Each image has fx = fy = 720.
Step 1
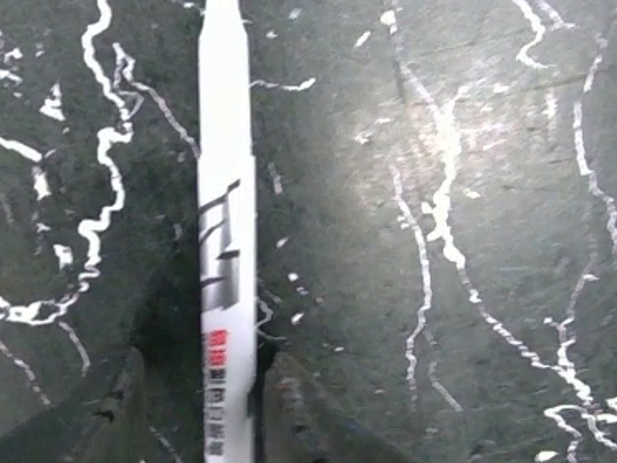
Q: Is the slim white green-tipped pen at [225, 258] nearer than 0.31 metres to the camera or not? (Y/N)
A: Y
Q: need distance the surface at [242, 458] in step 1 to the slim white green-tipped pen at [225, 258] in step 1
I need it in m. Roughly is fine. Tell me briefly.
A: About 0.05 metres, straight-line.
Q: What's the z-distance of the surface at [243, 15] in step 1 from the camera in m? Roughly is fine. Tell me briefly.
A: It's about 0.13 metres away.
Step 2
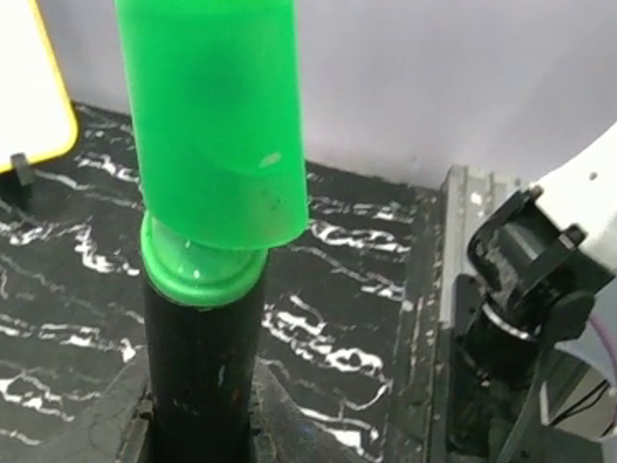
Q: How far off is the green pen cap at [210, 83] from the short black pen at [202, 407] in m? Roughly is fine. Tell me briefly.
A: Estimated: 0.04 metres.
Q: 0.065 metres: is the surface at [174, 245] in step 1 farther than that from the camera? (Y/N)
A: Y
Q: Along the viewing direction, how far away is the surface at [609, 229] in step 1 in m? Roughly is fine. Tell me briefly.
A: It's roughly 0.15 metres from the lens.
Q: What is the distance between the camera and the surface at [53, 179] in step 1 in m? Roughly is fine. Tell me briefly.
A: 0.13 metres.
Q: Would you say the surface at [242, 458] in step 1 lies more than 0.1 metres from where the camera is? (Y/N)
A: Y
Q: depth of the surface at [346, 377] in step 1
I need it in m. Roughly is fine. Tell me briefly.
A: Depth: 0.15 metres.
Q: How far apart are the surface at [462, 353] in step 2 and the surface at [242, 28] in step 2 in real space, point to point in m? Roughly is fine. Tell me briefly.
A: Around 0.55 metres, point to point.
